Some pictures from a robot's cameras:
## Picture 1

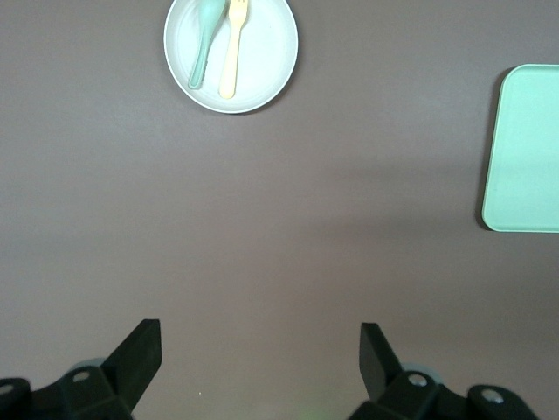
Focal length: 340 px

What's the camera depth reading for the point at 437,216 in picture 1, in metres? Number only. 0.575
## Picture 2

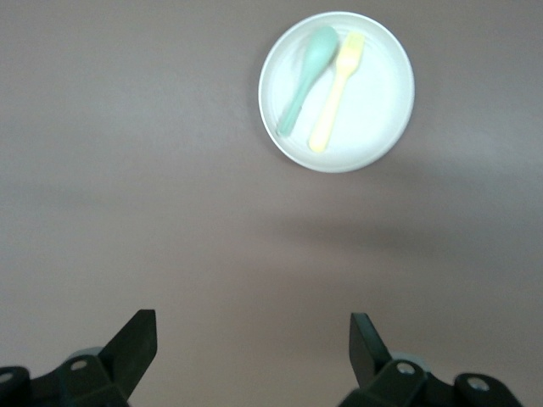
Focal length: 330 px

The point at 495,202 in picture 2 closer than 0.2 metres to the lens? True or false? false
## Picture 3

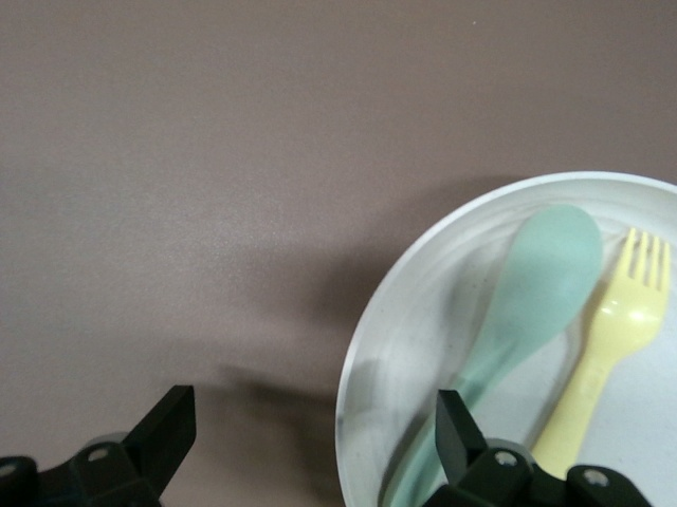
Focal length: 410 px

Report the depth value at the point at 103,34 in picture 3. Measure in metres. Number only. 0.187
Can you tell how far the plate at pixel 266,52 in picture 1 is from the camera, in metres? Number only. 0.520
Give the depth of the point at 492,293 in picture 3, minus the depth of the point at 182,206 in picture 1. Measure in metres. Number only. -0.391
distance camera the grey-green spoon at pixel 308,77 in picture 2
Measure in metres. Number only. 0.429
